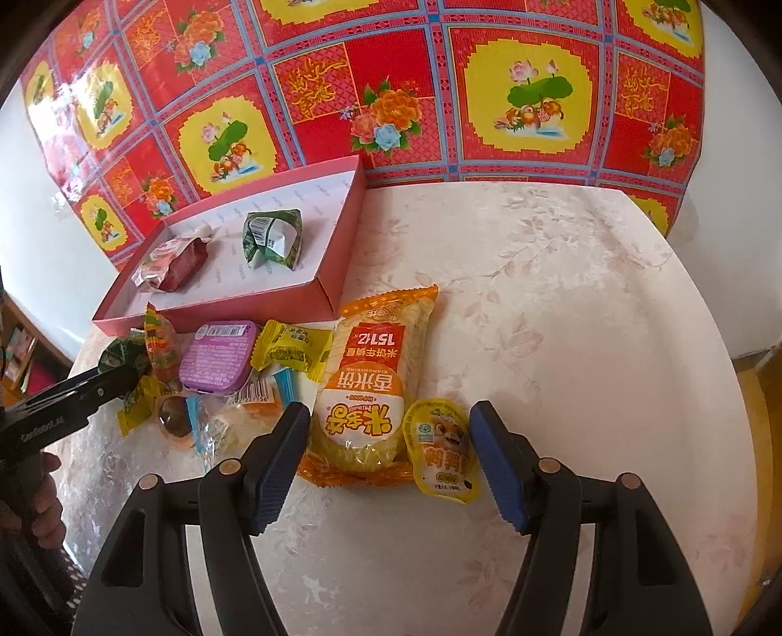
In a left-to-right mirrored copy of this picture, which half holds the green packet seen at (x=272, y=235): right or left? right
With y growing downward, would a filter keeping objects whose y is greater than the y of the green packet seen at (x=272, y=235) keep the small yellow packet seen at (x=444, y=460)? yes
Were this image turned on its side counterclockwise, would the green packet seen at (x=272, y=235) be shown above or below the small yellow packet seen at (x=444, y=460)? below
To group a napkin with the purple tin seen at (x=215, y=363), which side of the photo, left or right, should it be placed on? left
